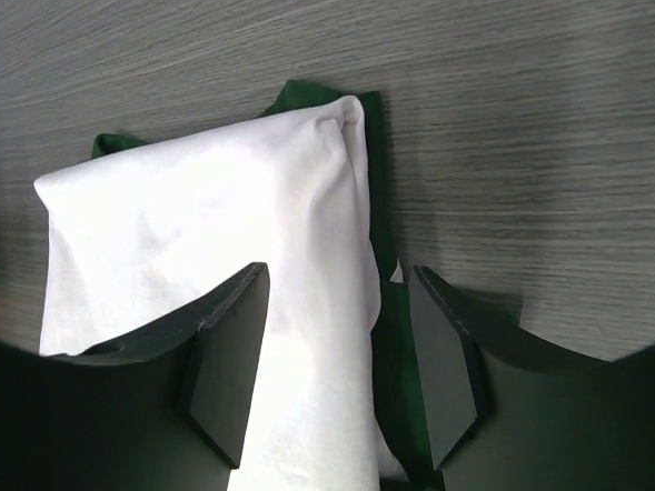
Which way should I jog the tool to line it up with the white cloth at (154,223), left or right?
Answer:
Left.
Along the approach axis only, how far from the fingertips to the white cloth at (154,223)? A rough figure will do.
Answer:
3in.
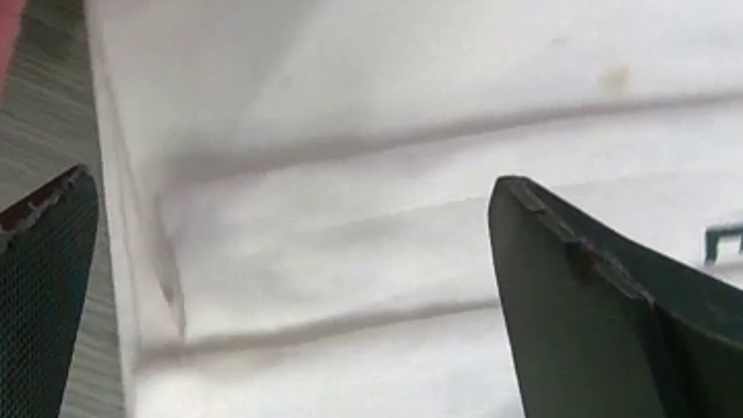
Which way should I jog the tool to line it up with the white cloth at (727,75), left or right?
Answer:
Right.
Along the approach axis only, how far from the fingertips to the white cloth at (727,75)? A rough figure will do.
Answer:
3in.
